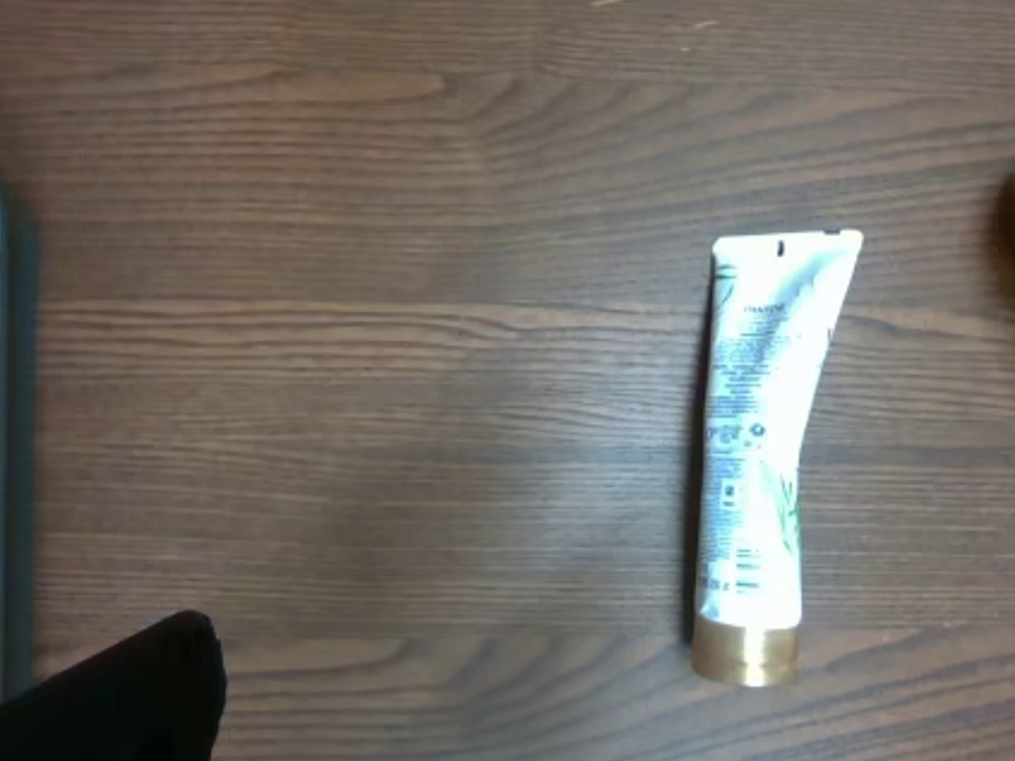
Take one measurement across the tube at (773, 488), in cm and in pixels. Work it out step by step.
Physical size ≈ 20.9 cm
Edges: (763, 686), (787, 233)
Size in the image = √((787 − 763)² + (686 − 233)²) = 454 px
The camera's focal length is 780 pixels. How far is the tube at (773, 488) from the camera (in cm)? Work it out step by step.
Depth = focal length × physical size / size in the image = 780 × 20.9 / 454 = 35.9 cm
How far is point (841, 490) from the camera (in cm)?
39.6
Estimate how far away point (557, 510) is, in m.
0.383
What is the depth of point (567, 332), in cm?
39.3
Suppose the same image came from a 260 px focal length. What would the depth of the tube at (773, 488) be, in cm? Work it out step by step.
Depth = focal length × physical size / size in the image = 260 × 20.9 / 454 = 12.0 cm
